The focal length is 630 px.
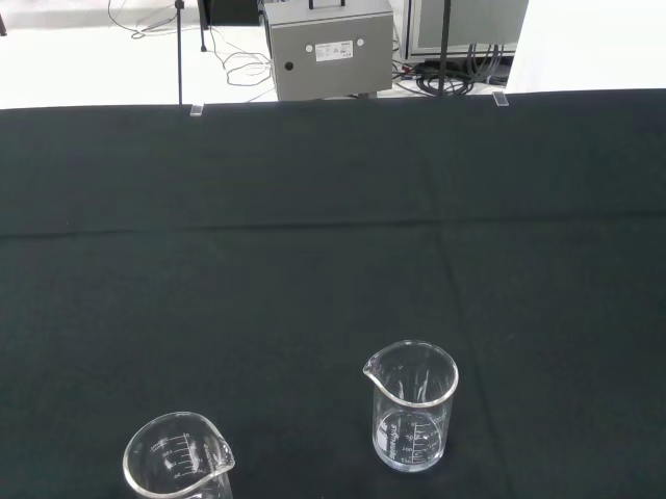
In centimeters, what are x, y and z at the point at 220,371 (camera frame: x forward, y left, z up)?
(62.8, 11.4, -12.0)

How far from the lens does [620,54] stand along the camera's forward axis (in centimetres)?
147.2

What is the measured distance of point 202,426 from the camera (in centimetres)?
47.6

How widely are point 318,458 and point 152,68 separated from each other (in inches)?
92.92

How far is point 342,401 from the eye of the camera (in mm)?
599

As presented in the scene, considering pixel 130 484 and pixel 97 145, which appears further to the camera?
pixel 97 145

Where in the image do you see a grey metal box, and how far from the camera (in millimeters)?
[330, 49], 2048 millimeters

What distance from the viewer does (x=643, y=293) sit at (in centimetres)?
70.7

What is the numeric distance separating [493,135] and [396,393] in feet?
1.800

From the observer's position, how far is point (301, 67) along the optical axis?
6.786 ft

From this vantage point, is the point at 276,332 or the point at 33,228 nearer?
the point at 276,332

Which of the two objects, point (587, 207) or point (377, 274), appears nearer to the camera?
point (377, 274)

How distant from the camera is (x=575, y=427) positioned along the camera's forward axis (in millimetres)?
577

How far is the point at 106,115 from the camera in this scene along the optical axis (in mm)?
1022

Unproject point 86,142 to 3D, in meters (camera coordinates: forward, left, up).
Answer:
(0.961, 0.373, 0.162)

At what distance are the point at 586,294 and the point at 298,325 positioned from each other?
12.57 inches

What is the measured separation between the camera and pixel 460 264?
74.6cm

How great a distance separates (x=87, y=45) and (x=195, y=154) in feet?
7.094
